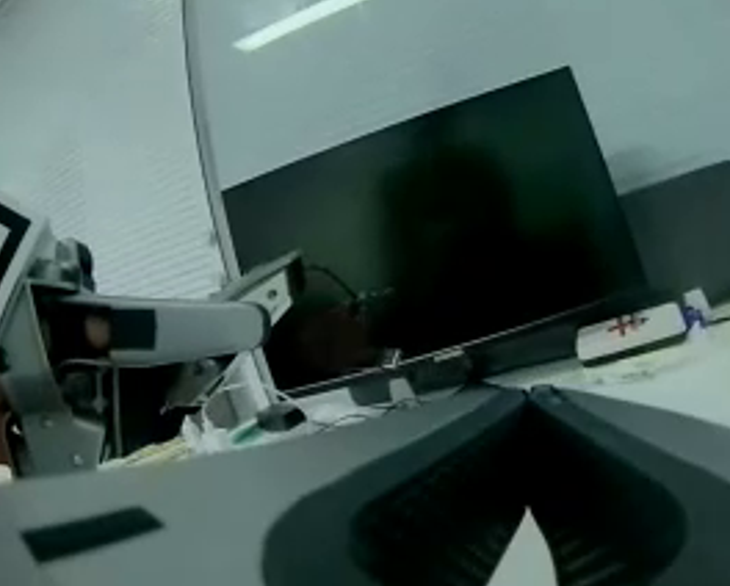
What is the distance between the camera and point (x=640, y=369) in millimetres?
Answer: 497 millimetres.
Is point (x=573, y=158) or point (x=526, y=51) the nearer one?
Answer: Point (x=573, y=158) is closest.
Would point (x=640, y=111) be farther from the viewpoint than point (x=341, y=393)?
Answer: no
how far apart point (x=640, y=369) and point (x=460, y=142)
Give it in millimetres.
Answer: Close to 417 millimetres.
Depth estimate for point (x=460, y=142), please. Give it in millimetres.
Answer: Approximately 573 millimetres.
Give me the direct distance from point (x=526, y=51) to point (x=640, y=111). Give it in millimetres.
Answer: Roughly 243 millimetres in a straight line.
